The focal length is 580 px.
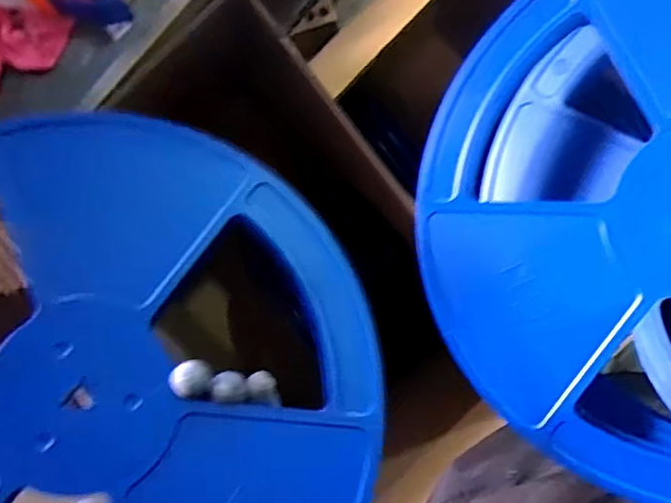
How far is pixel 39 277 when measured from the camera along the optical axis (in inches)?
12.47

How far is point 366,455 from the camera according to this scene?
1.051 ft

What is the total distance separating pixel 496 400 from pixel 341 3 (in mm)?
1003

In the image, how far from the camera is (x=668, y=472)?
330 millimetres

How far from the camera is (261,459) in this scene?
311mm

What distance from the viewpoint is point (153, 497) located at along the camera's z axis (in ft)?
0.984

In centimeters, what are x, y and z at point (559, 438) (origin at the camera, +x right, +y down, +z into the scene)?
(13.4, 11.2, 35.1)

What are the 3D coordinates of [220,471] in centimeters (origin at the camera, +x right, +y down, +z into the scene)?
(-6.1, 11.7, 30.8)

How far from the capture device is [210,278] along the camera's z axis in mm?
1098

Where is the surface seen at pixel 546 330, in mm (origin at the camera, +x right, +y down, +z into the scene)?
(128, 48, 359)

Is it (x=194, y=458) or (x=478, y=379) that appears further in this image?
(x=478, y=379)

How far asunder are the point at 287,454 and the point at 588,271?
203 mm

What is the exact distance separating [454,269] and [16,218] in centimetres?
26.4

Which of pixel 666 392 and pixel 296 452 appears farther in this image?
pixel 666 392

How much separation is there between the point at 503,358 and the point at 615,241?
0.096 meters

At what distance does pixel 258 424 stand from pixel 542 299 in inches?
7.34

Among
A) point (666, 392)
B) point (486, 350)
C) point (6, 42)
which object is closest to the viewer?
point (486, 350)

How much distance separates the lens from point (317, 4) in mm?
1151

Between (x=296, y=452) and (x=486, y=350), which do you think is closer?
(x=296, y=452)

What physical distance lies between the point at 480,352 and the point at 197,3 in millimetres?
694

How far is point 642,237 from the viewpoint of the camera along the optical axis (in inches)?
13.10

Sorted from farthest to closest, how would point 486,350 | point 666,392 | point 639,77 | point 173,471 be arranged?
point 666,392
point 486,350
point 639,77
point 173,471

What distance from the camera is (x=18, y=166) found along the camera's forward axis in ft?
1.100
